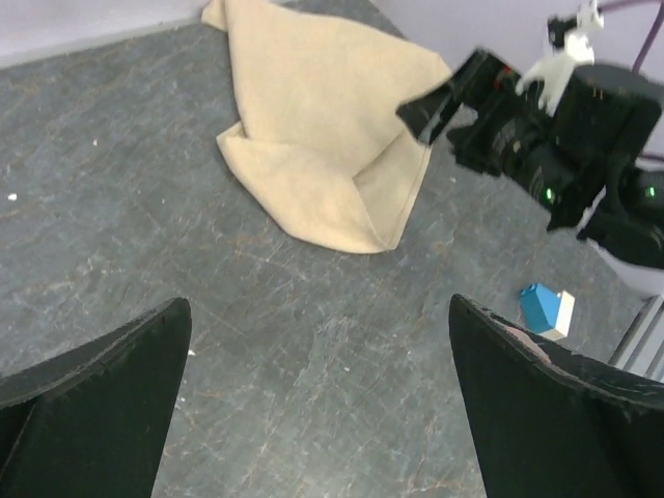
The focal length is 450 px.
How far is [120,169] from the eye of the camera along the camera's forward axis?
471 millimetres

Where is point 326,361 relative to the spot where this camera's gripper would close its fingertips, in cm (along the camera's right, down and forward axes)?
(-0.2, 9.7, 31.6)

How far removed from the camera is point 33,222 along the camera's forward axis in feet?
1.362

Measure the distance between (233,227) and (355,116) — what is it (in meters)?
0.248

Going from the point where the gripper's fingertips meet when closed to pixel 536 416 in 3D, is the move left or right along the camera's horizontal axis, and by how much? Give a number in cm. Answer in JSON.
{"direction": "right", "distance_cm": 4.5}

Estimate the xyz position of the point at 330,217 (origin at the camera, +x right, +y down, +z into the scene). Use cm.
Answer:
(-0.2, -3.6, 50.9)

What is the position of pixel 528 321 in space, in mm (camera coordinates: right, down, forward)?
(257, 94, 590)

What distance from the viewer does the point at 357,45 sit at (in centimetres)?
66.8

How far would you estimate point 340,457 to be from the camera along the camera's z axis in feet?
1.406

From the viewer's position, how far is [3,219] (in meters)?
0.406

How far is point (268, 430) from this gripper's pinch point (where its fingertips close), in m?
0.310

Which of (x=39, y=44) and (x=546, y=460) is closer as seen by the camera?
(x=546, y=460)

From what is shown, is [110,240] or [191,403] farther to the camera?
[110,240]

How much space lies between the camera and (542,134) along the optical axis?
396 mm

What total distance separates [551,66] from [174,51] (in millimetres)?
439

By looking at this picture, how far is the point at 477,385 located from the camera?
121 mm

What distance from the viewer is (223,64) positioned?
588 millimetres

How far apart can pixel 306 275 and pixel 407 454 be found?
0.213 metres

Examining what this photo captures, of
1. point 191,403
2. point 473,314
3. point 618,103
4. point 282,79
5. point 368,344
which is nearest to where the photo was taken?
point 473,314

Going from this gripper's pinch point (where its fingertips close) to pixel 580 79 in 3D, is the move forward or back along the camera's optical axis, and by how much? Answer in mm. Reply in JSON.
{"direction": "forward", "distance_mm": 182}

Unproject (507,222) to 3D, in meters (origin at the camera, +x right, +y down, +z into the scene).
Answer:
(0.257, -0.039, 0.661)

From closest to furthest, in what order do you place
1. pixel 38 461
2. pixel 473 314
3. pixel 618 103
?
1. pixel 38 461
2. pixel 473 314
3. pixel 618 103

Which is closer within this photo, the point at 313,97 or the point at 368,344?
the point at 368,344

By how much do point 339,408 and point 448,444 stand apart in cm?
12.8

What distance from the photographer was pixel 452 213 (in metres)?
0.627

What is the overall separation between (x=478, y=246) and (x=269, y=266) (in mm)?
300

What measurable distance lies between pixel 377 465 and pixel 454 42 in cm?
67.0
